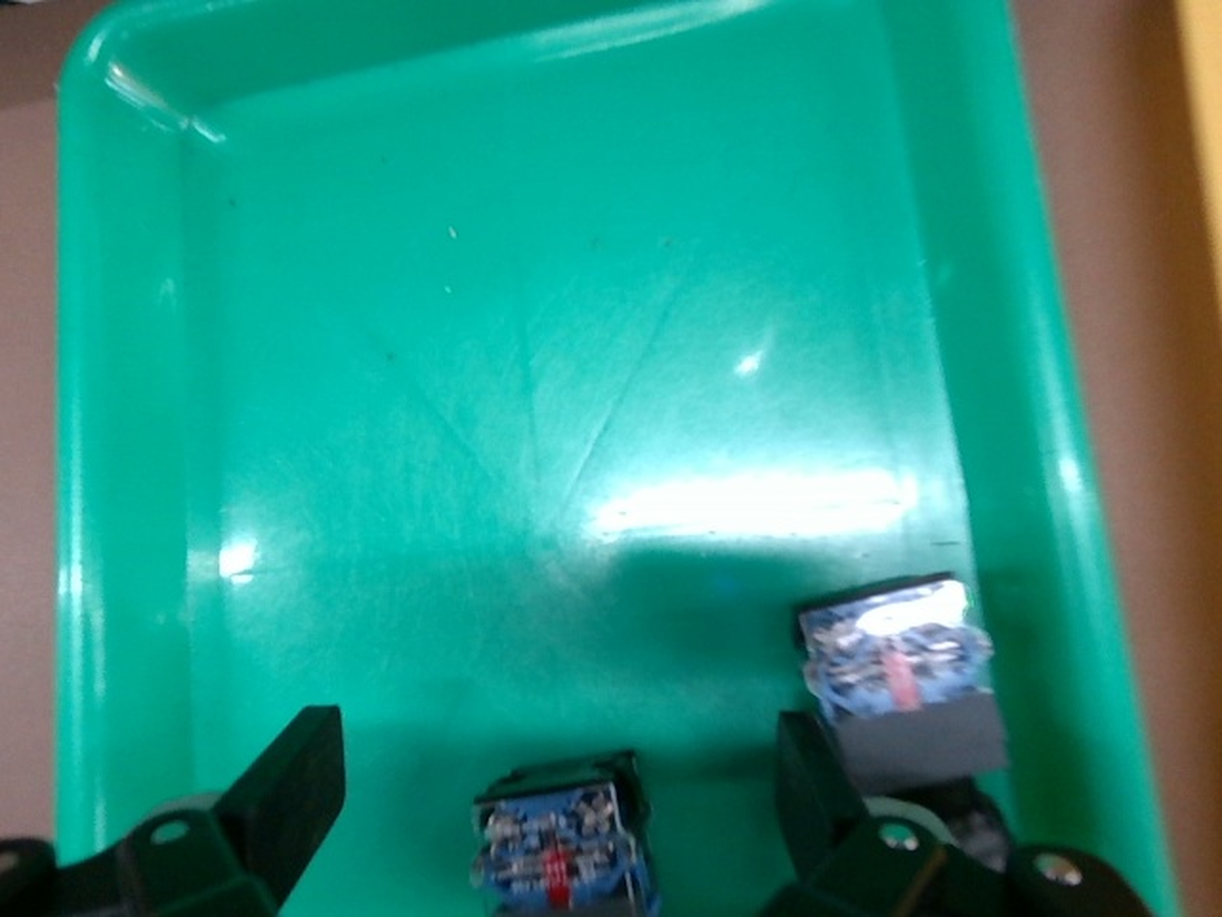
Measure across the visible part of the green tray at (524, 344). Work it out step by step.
Physical span ≈ 24.7 cm
Edges: (60, 458), (1089, 458)
Span in the image = 1089 - 60 = 1029 px
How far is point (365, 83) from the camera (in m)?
0.222
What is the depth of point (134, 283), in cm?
20.9
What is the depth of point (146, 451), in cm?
20.5
